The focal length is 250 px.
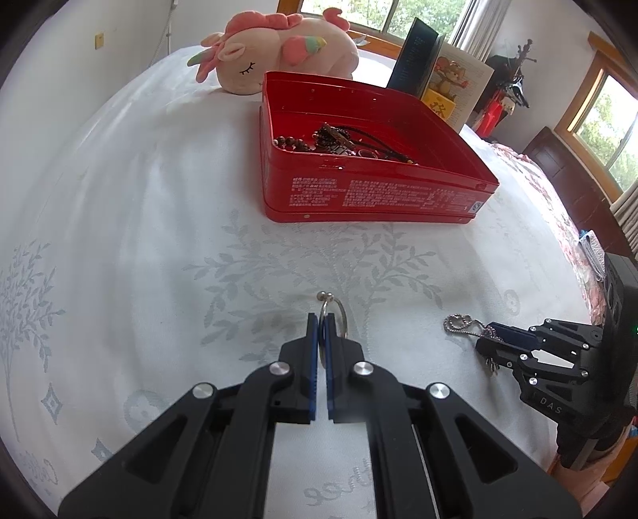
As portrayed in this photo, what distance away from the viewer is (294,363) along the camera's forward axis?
8.5 cm

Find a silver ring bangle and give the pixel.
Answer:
(339, 315)

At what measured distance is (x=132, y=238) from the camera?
15.9cm

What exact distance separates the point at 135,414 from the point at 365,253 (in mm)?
209

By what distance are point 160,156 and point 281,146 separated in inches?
5.68

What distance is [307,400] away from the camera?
0.224 ft

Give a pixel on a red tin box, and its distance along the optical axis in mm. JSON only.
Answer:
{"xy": [375, 196], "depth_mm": 193}

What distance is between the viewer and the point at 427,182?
187mm

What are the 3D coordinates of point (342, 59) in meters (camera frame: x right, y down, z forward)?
(0.041, -0.370, 0.333)

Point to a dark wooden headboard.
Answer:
[570, 180]

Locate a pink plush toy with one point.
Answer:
(279, 48)

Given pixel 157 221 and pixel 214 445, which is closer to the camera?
pixel 214 445

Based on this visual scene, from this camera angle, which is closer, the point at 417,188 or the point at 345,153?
the point at 417,188

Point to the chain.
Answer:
(461, 323)

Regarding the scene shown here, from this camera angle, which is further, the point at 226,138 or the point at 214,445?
the point at 226,138

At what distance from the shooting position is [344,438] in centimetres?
12.0

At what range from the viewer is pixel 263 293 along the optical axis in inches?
6.37

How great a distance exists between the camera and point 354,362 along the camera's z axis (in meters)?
0.085

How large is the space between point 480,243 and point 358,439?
0.244 m

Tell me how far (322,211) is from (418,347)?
13.0 centimetres

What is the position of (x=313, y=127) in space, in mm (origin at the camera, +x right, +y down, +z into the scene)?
(-9, -185, 301)

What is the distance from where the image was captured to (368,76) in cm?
59.0
